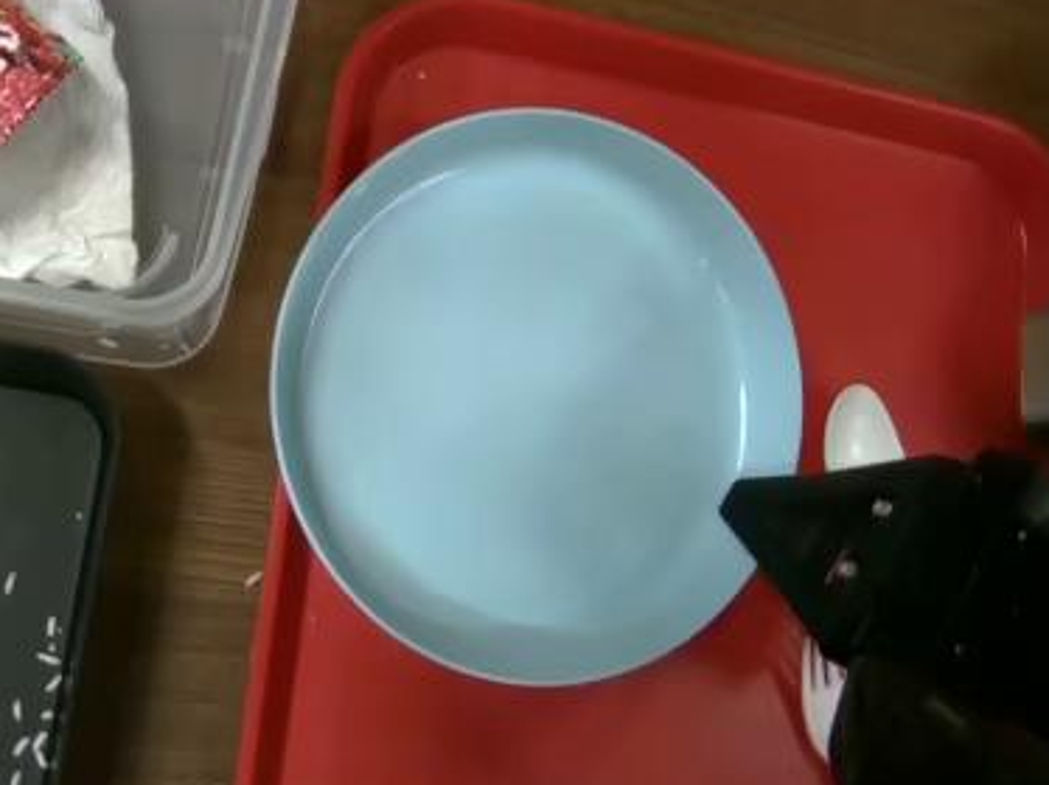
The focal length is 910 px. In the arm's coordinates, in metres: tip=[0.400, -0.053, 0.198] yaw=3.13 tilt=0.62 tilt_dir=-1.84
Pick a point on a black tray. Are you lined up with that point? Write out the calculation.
Black tray: at (35, 452)
Spot straight below the gripper: (282, 577)
Gap right in the image ≈ -0.078 m
Gap up in the image ≈ 0.038 m
Image right, in the arm's axes = (cos(yaw), sin(yaw)) = (cos(3.13), sin(3.13)) = (-1.000, 0.012)
Image up, in the arm's axes = (-sin(yaw), cos(yaw)) = (-0.012, -1.000)
Move = gap right × image right + gap up × image up = -0.078 × (-1.000, 0.012) + 0.038 × (-0.012, -1.000) = (0.078, -0.039) m
New position = tip + move = (0.400, -0.053) + (0.078, -0.039) = (0.478, -0.092) m
Distance to move = √(0.078² + (-0.039)²) = 0.087 m
Lined up (within 0.02 m)? 0.087 ≥ 0.02, so no
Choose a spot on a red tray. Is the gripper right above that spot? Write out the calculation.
Red tray: at (438, 777)
Spot straight below the gripper: (282, 577)
Gap right in the image ≈ 0.054 m
Gap up in the image ≈ -0.065 m
Image right, in the arm's axes = (cos(yaw), sin(yaw)) = (cos(3.13), sin(3.13)) = (-1.000, 0.012)
Image up, in the arm's axes = (-sin(yaw), cos(yaw)) = (-0.012, -1.000)
Move = gap right × image right + gap up × image up = 0.054 × (-1.000, 0.012) + (-0.065) × (-0.012, -1.000) = (-0.053, 0.066) m
New position = tip + move = (0.400, -0.053) + (-0.053, 0.066) = (0.347, 0.013) m
Distance to move = √((-0.053)² + 0.066²) = 0.085 m
Lined up (within 0.02 m)? 0.085 ≥ 0.02, so no
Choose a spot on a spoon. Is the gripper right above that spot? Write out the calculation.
Spoon: at (862, 441)
Spot straight below the gripper: (282, 577)
Gap right in the image ≈ 0.205 m
Gap up in the image ≈ 0.048 m
Image right, in the arm's axes = (cos(yaw), sin(yaw)) = (cos(3.13), sin(3.13)) = (-1.000, 0.012)
Image up, in the arm's axes = (-sin(yaw), cos(yaw)) = (-0.012, -1.000)
Move = gap right × image right + gap up × image up = 0.205 × (-1.000, 0.012) + 0.048 × (-0.012, -1.000) = (-0.206, -0.046) m
New position = tip + move = (0.400, -0.053) + (-0.206, -0.046) = (0.194, -0.099) m
Distance to move = √((-0.206)² + (-0.046)²) = 0.211 m
Lined up (within 0.02 m)? 0.211 ≥ 0.02, so no
